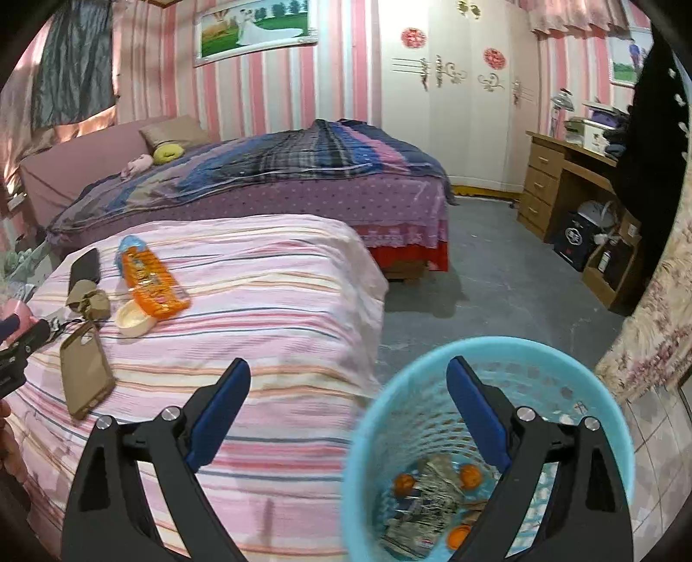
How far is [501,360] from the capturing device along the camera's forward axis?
0.698ft

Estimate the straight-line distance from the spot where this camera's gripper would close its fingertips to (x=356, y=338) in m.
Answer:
0.153

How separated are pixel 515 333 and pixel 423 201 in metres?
0.610

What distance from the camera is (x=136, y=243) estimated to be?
29.5 centimetres

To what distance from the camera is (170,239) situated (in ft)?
1.264

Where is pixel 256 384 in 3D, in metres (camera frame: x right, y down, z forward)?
(-0.070, 0.079, 0.189)

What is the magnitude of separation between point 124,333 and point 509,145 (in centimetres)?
278.4

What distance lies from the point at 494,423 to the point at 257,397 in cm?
16.6

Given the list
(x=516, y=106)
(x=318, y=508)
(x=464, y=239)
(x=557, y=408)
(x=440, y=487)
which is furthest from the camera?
(x=516, y=106)

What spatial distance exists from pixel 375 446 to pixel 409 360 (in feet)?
2.273

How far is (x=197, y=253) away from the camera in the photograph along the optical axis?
355mm

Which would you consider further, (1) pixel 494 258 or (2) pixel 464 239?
(2) pixel 464 239

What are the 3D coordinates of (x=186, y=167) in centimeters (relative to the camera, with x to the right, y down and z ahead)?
(-76.4, -55.4, 101.2)

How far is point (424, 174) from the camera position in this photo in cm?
80.7

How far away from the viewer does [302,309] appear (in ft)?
0.850

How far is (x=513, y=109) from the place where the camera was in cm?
168.9

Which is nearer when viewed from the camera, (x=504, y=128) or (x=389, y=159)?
(x=389, y=159)

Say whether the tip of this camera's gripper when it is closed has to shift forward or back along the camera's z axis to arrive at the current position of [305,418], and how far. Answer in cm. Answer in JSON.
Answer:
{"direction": "forward", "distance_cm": 4.0}

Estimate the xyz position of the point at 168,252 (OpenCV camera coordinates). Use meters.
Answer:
(-0.287, -0.051, 0.359)

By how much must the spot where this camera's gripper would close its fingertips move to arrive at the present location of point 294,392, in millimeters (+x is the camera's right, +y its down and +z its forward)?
(-40, 45, 56)

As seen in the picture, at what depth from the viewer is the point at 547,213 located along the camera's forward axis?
55.16 inches

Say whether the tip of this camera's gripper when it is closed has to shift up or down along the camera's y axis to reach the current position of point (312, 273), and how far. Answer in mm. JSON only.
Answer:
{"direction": "up", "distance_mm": 49}

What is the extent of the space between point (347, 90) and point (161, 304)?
9.032ft

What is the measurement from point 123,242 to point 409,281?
3.432 feet

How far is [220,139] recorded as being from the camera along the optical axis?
236.1 centimetres

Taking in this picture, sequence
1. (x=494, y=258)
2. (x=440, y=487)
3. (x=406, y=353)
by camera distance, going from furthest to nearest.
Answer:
(x=494, y=258) > (x=406, y=353) > (x=440, y=487)

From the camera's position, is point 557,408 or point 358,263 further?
point 358,263
